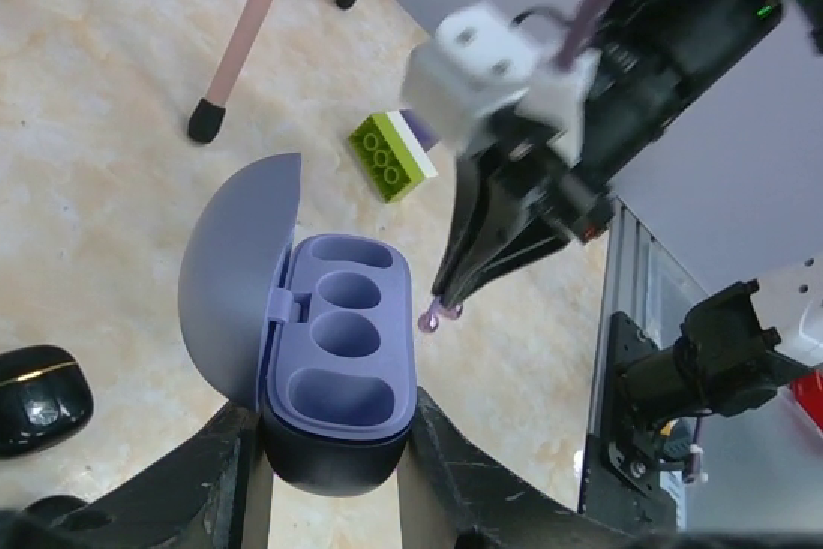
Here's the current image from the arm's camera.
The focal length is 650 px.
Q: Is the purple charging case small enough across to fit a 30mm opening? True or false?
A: false
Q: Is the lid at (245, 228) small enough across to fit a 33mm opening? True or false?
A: true
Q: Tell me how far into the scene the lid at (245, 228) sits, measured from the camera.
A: 123mm
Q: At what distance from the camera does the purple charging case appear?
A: 125mm
